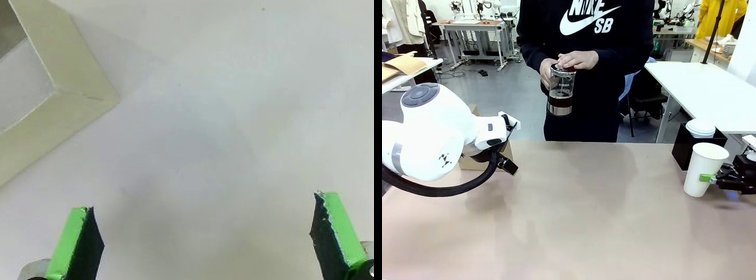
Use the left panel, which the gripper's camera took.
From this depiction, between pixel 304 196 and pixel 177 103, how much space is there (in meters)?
0.101

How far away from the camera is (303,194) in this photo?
0.233m

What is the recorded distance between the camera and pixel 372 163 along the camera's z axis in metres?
0.225

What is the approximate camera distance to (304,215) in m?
0.233

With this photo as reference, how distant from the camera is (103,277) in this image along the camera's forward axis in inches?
10.02

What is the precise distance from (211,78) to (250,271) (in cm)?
12.9

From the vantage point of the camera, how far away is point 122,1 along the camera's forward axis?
25.1cm

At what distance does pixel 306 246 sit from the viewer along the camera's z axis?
0.764 ft

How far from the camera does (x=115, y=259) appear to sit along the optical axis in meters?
0.253

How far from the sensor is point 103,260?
25.4 cm

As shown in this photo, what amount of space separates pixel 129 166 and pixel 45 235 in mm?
85

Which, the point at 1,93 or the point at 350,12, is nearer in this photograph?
the point at 350,12

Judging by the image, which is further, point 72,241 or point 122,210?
point 122,210

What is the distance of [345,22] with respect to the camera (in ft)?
0.745

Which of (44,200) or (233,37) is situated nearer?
(233,37)

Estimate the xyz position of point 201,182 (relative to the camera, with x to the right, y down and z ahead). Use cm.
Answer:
(0.9, 2.7, 24.3)

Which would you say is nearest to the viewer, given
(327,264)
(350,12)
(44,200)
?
(327,264)

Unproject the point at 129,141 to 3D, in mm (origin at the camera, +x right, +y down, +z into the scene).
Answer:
(-38, 2, 251)

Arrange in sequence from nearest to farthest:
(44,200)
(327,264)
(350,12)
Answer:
(327,264) → (350,12) → (44,200)

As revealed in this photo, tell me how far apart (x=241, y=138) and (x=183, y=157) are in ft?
0.127

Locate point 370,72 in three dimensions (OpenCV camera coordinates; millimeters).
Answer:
(119, -42, 225)

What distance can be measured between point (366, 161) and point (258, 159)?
0.232 feet

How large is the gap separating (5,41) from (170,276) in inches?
7.87
